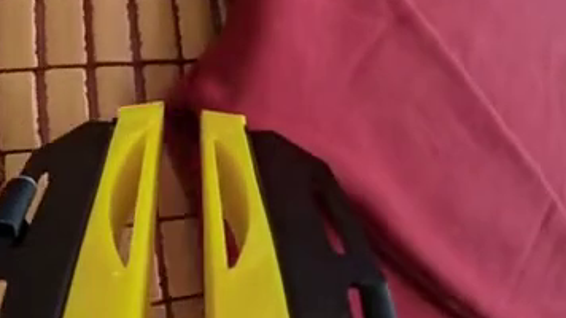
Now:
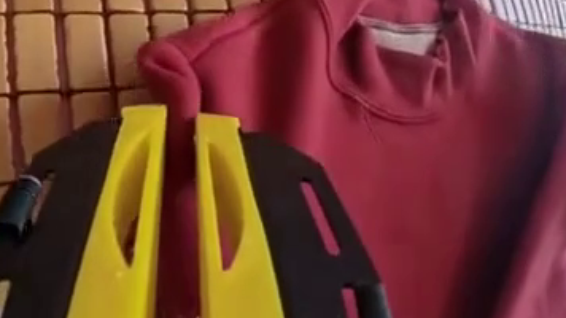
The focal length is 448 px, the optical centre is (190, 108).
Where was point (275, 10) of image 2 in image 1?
out of view
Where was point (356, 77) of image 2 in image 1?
out of view
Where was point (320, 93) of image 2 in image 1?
out of view
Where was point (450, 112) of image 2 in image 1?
out of view
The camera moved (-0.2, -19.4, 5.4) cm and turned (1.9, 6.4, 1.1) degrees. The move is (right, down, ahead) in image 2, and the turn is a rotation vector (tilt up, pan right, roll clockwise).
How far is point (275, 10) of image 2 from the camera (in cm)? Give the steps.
In image 1: out of view, so can't triangulate
Depth by eye: about 24.5 cm
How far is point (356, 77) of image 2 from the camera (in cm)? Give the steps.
In image 1: out of view, so can't triangulate
Depth by eye: about 26.4 cm
